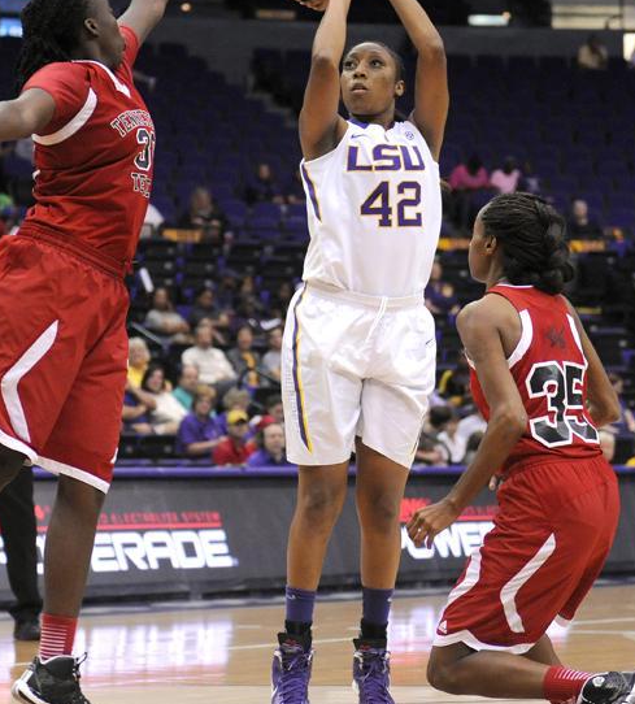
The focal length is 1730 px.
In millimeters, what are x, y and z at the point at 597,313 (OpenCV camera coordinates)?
(3345, -458, 20762)

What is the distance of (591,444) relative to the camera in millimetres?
5067

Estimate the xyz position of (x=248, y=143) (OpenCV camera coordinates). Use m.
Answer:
(-0.90, -2.72, 22.58)

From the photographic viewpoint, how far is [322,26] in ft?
18.6

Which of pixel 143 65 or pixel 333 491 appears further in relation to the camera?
pixel 143 65

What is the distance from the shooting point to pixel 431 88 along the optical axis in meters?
5.95

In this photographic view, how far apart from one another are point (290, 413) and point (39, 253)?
1.18 meters

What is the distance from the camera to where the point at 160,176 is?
20.8 metres

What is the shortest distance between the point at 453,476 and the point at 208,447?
209 centimetres

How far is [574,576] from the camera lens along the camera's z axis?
4.93 meters

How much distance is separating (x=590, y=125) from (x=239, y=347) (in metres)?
10.8

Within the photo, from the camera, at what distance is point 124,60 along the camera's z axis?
17.4 ft

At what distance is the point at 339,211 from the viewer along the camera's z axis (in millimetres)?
5695

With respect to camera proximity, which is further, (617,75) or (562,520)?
(617,75)

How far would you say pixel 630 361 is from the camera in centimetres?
1948

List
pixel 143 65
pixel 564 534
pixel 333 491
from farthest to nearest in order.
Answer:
pixel 143 65 > pixel 333 491 > pixel 564 534

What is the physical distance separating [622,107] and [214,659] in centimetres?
1933

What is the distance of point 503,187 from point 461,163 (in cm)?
117

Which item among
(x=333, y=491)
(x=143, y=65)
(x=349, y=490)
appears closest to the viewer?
(x=333, y=491)

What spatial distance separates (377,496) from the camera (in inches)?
227

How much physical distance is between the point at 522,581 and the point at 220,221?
14.9m

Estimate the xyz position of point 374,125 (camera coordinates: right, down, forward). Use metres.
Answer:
(0.19, -0.76, 5.85)

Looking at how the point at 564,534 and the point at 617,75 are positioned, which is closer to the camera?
the point at 564,534
